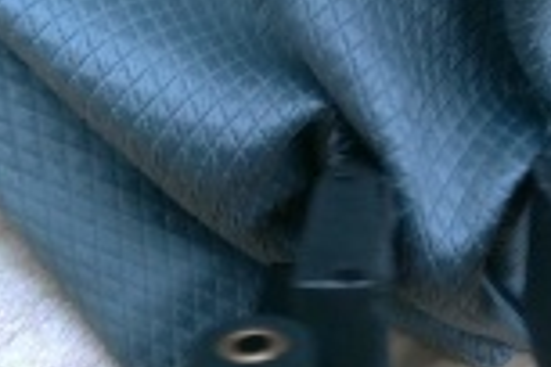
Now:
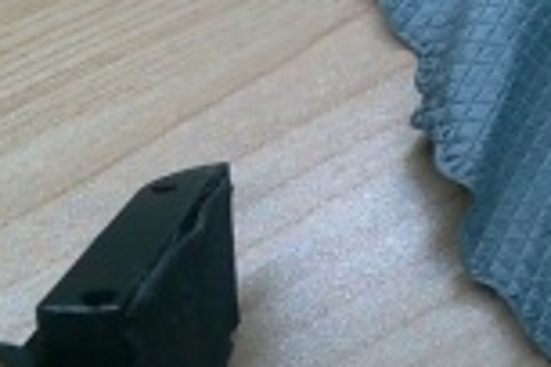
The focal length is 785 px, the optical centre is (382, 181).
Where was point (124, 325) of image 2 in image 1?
on the gripper
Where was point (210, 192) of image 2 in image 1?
on the gripper
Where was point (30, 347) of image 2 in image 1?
on the gripper
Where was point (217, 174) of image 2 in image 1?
on the gripper
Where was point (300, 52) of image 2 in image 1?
out of view
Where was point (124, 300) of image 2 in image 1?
on the gripper
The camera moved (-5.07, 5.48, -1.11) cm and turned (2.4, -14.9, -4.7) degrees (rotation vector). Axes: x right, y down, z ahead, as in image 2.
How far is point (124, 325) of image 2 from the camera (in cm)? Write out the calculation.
Match in image 1: it moves with the camera, so can't triangulate
Estimated depth ≈ 6.4 cm
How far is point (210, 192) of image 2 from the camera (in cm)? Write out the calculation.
Match in image 1: it moves with the camera, so can't triangulate
Estimated depth ≈ 8.6 cm
